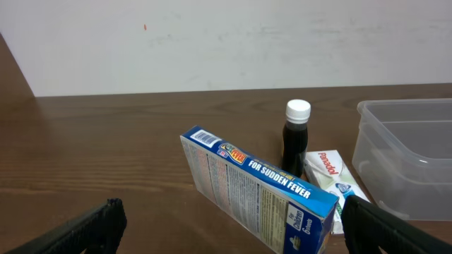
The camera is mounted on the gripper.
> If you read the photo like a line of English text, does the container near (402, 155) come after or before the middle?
after
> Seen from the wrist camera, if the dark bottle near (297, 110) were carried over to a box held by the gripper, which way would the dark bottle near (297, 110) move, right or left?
left
